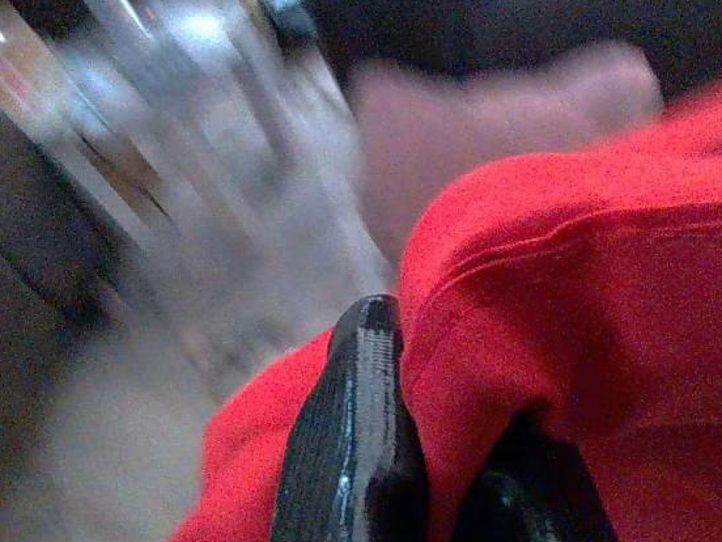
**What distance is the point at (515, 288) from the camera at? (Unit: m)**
0.058

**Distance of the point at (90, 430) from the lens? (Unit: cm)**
87.3

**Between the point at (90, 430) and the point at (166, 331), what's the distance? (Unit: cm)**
19.6

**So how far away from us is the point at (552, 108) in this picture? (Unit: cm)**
66.1

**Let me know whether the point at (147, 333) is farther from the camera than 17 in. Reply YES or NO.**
YES

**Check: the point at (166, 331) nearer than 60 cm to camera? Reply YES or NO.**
NO

